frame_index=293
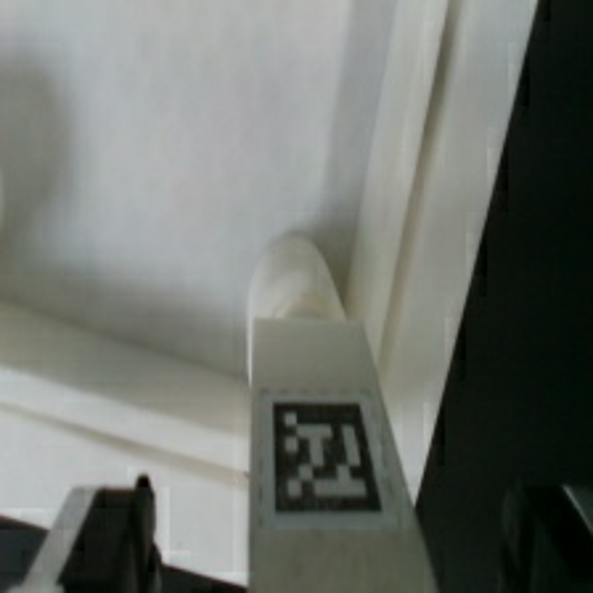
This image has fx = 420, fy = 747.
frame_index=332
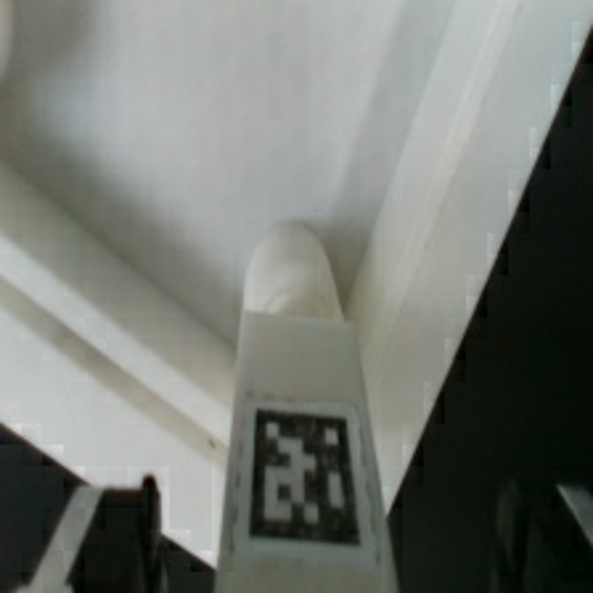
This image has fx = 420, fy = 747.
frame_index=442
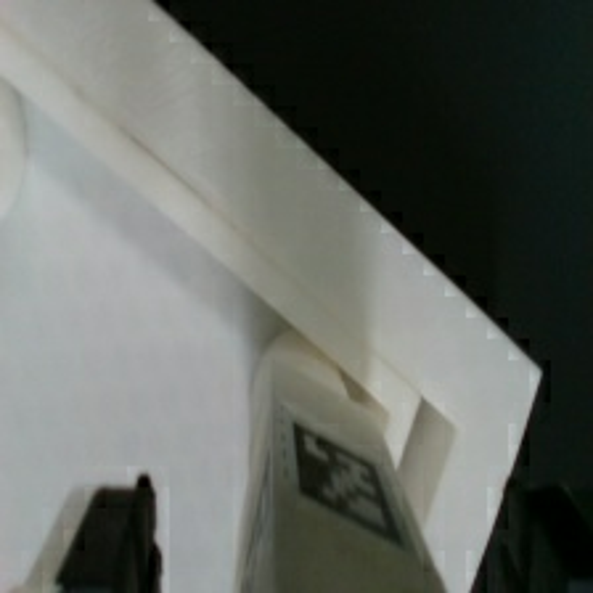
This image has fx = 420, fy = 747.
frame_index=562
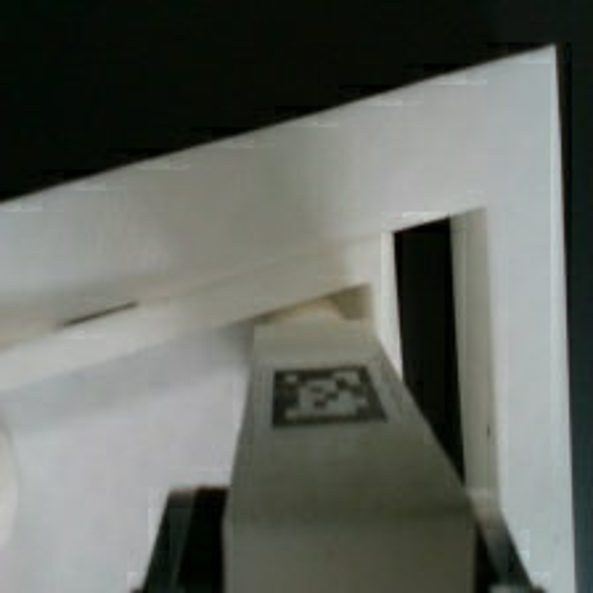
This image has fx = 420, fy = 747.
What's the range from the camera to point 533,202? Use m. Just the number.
0.108
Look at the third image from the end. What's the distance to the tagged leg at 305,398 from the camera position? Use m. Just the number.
0.091
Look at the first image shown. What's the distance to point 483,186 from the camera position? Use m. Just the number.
0.127
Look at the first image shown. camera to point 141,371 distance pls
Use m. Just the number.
0.138
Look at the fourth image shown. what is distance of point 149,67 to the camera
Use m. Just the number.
0.131
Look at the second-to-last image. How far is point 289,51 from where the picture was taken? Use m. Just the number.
0.135
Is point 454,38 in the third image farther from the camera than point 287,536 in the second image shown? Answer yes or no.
yes
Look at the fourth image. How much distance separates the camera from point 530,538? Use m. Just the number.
0.118
